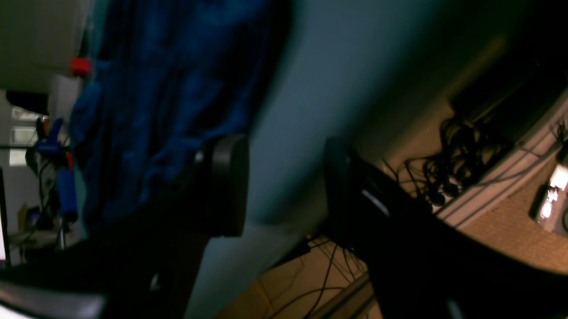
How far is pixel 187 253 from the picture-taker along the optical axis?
0.243 ft

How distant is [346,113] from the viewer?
132mm

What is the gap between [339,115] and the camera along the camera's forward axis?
134mm

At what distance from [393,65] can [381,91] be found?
0.013 meters

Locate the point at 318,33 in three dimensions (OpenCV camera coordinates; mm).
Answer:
(19, -70, 134)

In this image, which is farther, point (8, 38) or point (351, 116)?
point (8, 38)

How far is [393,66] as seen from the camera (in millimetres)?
120

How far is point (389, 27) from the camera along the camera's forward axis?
11.4cm

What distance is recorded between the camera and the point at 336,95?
5.21 inches

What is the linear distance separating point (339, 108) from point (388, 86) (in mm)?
27

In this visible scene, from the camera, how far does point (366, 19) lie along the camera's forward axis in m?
0.118

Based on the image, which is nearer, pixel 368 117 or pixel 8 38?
pixel 368 117

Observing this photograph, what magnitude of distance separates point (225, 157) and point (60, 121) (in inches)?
35.79

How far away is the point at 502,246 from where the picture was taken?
628 millimetres

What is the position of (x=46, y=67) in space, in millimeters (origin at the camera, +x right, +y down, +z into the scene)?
(-619, -241, 621)

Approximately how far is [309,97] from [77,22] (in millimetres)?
775

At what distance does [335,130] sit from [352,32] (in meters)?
0.050

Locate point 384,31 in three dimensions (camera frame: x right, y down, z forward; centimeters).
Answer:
(4.8, -6.1, 11.5)

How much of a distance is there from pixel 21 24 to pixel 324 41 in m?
0.806

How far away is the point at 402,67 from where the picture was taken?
120 mm
